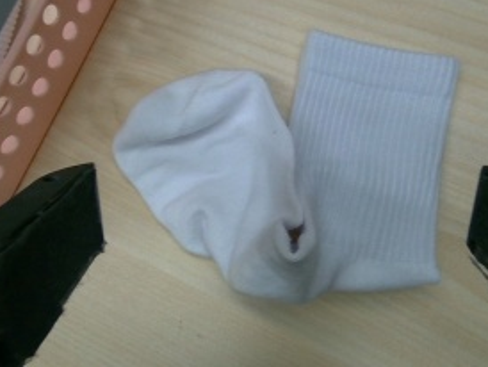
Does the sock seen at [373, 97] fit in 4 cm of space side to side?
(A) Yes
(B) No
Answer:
B
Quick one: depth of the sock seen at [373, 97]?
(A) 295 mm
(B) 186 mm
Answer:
B
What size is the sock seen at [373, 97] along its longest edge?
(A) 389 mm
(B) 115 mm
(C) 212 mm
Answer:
B
